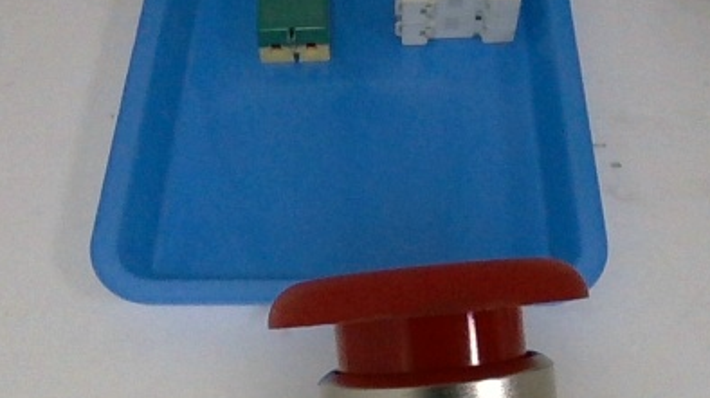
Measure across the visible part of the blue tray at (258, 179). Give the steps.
Physical span ≈ 26.3 cm
Edges: (125, 90), (582, 90)
Span in the image = 582 − 125 = 457 px
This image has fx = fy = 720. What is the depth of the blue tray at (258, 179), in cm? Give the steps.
Distance from the camera = focal length × physical span ÷ span in the image = 720 × 26.3 ÷ 457 = 41.4 cm
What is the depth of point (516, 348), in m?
0.084
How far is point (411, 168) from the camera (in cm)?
42.7
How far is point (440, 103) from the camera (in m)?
0.448
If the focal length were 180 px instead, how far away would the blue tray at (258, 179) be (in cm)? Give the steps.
Distance from the camera = focal length × physical span ÷ span in the image = 180 × 26.3 ÷ 457 = 10.4 cm
